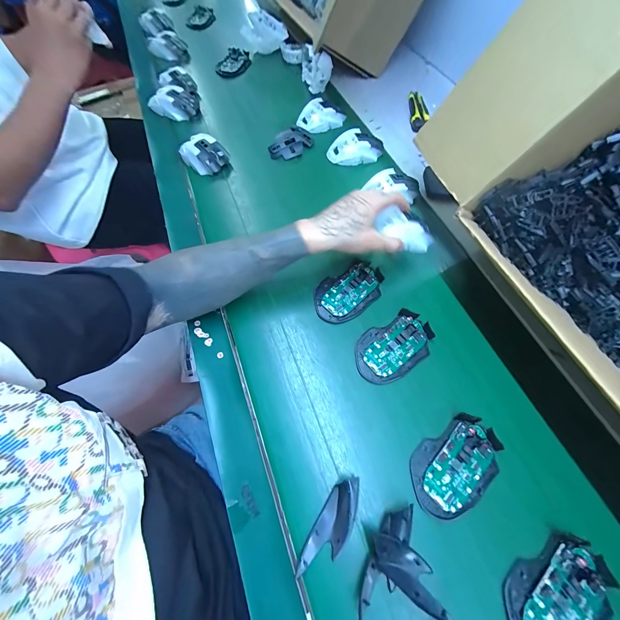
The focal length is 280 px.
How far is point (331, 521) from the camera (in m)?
0.274
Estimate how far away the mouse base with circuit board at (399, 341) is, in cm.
37.3
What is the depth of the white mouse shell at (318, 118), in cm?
60.2
